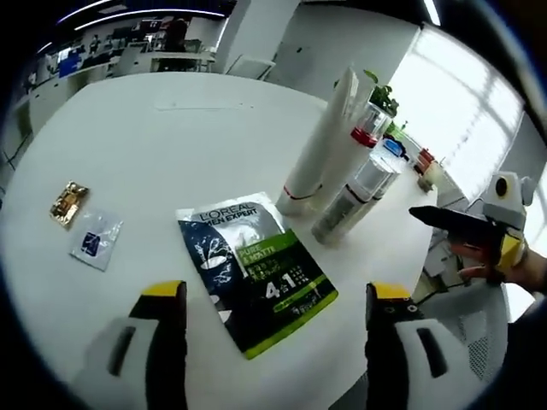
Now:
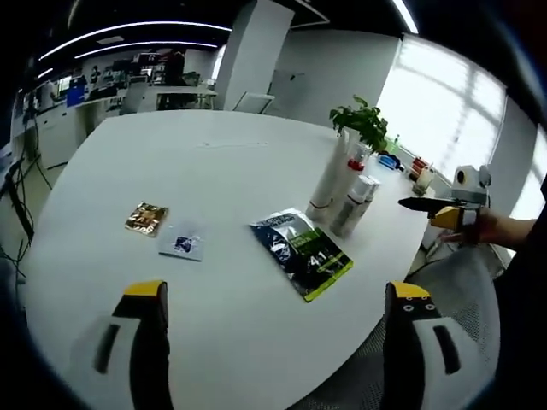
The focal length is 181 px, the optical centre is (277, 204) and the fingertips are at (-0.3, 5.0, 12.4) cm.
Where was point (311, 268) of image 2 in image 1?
[258, 304]
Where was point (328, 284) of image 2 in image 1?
[291, 329]
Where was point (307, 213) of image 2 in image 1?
[278, 203]
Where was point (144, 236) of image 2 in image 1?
[62, 228]
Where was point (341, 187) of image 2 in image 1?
[337, 169]
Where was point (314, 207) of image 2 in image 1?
[289, 196]
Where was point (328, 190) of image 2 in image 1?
[315, 172]
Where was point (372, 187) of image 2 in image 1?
[388, 177]
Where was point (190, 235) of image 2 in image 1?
[100, 231]
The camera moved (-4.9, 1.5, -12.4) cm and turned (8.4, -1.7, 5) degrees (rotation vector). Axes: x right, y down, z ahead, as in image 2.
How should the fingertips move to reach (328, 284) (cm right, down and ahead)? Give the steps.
In image 1: (291, 329)
Lens distortion: too large to triangulate
Estimated depth ≈ 24.0 cm
Right of the camera ≈ 7.6 cm
Down from the camera ≈ 11.8 cm
From the fingertips = (right, down, depth) - fingertips = (7.6, 11.8, 24.0) - (-0.3, 5.0, 12.4) = (7.9, 6.8, 11.6) cm
Is that point where the fingertips would close? no
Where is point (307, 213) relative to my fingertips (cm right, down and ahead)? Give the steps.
In image 1: (278, 203)
Lens distortion: small
With the camera's turn undone = (278, 203) rotated by (-8.4, 1.7, -5) degrees = (284, 229)
Shift in x = 284 - 307 = -23 px
Pixels from centre = 284 - 277 = 7 px
Depth = (focal length × move right - pixels from centre × move ahead) / shift = (181 × (-4.9) - 7 × (-12.4)) / (-23) = (-886.9 - (-86.8)) / (-23) = -800.1 / (-23) = 34.8 cm
Right of the camera = (x - centre x) × depth / focal length = (307 - 277) × 34.8 / 181 = 5.8 cm
Down from the camera = (y - centre y) × depth / focal length = (213 - 204) × 34.8 / 181 = 1.7 cm
From the fingertips = (right, down, depth) - fingertips = (5.8, 1.7, 34.8) - (-0.3, 5.0, 12.4) = (6.1, -3.3, 22.4) cm
Is that point where the fingertips would close? no
